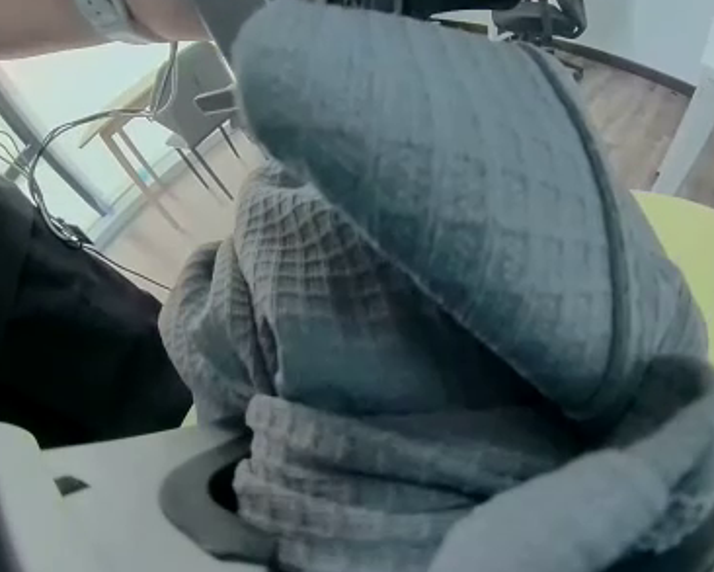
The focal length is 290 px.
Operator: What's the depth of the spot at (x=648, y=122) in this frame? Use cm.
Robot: 102.4 centimeters
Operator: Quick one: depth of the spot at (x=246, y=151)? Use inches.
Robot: 77.3 inches
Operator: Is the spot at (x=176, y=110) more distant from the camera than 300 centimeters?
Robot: no
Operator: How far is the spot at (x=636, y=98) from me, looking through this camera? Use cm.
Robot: 111.5 centimeters
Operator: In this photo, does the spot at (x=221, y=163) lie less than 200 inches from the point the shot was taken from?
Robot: yes
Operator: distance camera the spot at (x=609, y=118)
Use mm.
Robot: 1123 millimeters
